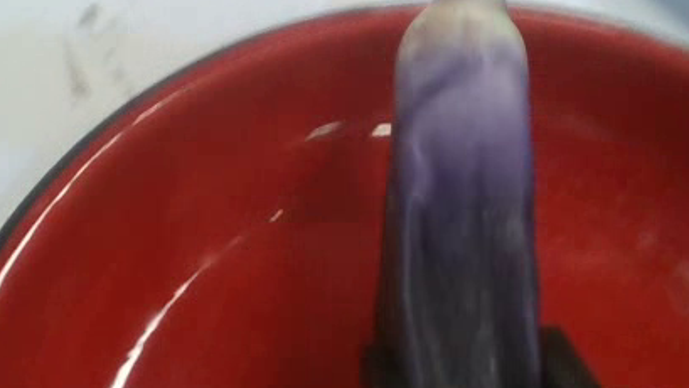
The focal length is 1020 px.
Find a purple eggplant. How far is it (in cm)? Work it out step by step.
Position in the image: (459, 252)
Edge pixels: (384, 253), (533, 241)
Apparent size = sqrt((533 - 384)**2 + (253 - 241)**2) = 149 px
Real size ~ 2.5 cm
Distance from the camera = focal length * real size / apparent size = 1020 * 2.5 / 149 = 17.1 cm
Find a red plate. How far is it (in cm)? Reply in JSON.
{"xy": [167, 306], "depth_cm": 25.5}
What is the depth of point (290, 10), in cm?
30.7
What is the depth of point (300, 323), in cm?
25.6
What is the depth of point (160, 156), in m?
0.249
